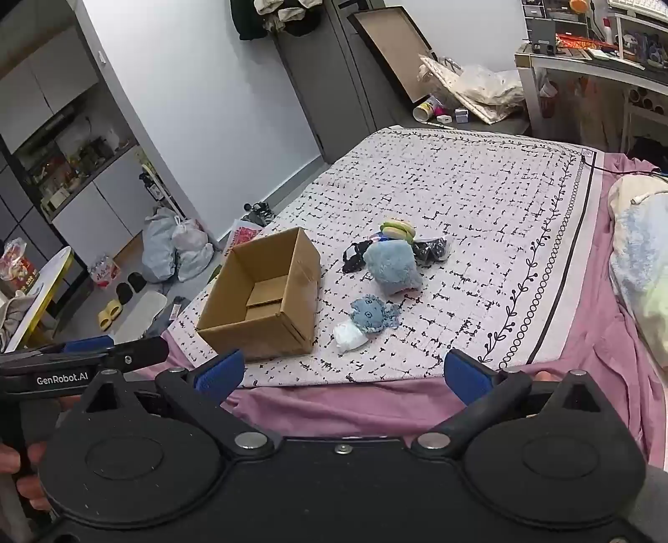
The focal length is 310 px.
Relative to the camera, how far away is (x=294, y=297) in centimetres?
42.5

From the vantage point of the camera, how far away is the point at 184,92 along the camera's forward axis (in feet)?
3.876

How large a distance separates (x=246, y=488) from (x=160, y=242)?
1.787m

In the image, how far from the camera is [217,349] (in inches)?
17.40

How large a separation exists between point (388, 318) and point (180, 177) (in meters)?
1.371

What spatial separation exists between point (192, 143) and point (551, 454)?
5.427 ft

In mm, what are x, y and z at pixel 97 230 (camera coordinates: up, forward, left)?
(371, 1927, 1987)

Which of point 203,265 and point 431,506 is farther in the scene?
point 203,265

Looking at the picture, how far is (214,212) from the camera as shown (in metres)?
1.542

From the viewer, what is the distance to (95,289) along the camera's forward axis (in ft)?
6.580

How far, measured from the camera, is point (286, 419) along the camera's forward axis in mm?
374

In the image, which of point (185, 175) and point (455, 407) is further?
point (185, 175)

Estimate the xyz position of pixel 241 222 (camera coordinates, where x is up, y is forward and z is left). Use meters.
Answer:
(0.275, 1.507, 0.516)

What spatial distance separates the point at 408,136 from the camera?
83.2 cm

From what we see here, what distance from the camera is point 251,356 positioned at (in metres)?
0.450

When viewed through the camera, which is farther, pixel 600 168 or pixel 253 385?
pixel 600 168

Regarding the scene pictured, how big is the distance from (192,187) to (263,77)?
0.746 m
